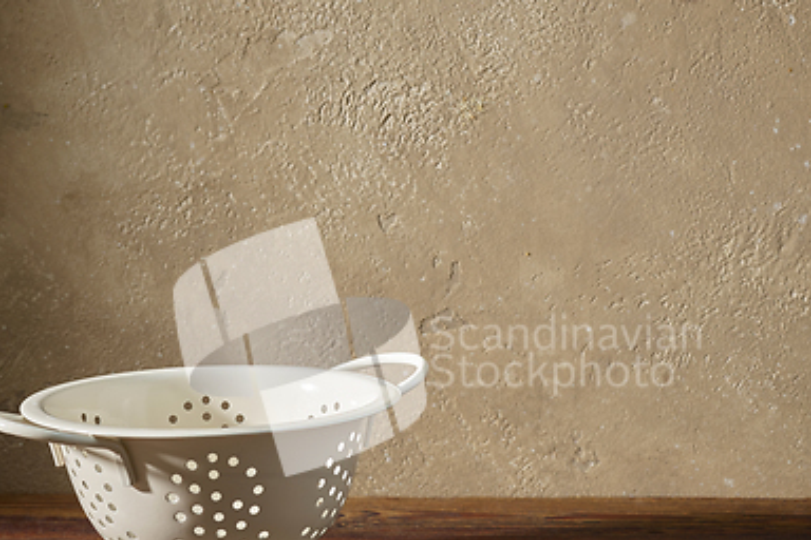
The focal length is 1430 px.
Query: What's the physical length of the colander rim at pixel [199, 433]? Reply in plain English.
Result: I'd say 23.6 centimeters.
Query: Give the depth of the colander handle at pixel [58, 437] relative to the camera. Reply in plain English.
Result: Around 85.6 centimeters.
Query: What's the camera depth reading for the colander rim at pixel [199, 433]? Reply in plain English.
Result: It's 85.3 centimeters away.
